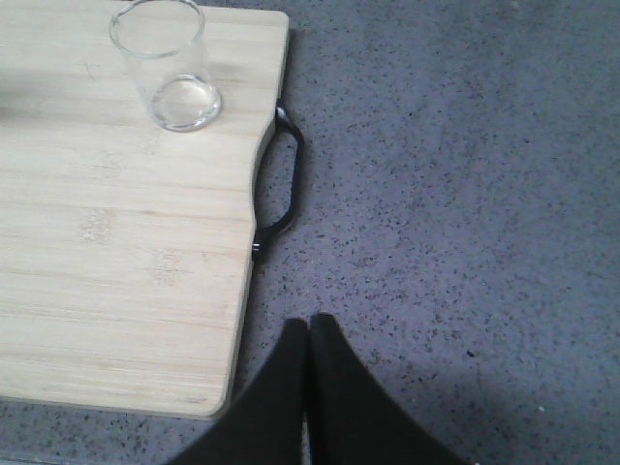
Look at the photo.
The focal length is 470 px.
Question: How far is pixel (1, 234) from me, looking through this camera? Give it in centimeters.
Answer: 26.0 centimeters.

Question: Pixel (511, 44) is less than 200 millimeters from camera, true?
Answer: No.

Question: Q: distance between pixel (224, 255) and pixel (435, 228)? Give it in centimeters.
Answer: Approximately 12.6 centimeters.

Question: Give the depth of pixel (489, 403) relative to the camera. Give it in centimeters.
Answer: Roughly 23.8 centimeters from the viewpoint.

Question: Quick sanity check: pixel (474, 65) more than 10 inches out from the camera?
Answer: Yes.

